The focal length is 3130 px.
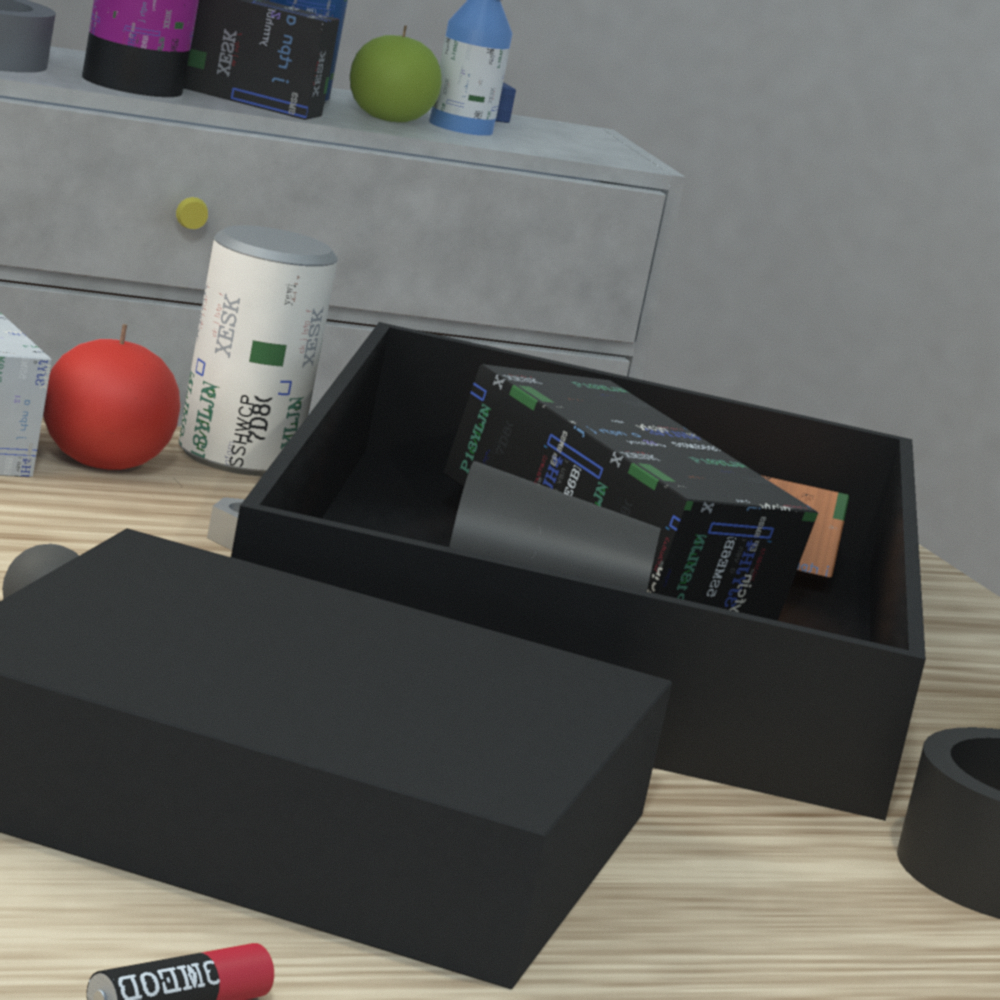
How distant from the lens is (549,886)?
1.126m

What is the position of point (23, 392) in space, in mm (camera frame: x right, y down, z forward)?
(-238, -54, 1563)

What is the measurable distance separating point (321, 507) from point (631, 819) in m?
0.371

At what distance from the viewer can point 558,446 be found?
62.09 inches

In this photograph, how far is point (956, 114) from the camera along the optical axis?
3.860 meters

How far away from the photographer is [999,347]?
12.736ft

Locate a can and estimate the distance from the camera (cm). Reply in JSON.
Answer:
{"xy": [256, 346], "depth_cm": 163.7}

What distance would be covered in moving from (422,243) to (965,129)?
1296mm

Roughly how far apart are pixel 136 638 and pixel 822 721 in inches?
12.33

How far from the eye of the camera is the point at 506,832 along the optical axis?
1.096m

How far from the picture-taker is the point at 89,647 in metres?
1.182

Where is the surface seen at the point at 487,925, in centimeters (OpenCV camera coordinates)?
(-0.4, 15.0, 110.6)

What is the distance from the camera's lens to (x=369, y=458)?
1730 millimetres

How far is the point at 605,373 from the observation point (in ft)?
5.639

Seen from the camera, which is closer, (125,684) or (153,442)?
(125,684)

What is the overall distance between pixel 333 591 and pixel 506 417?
322 millimetres

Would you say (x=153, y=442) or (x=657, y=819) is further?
(x=153, y=442)

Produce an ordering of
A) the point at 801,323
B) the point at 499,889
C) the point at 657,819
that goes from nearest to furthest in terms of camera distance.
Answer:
the point at 499,889, the point at 657,819, the point at 801,323
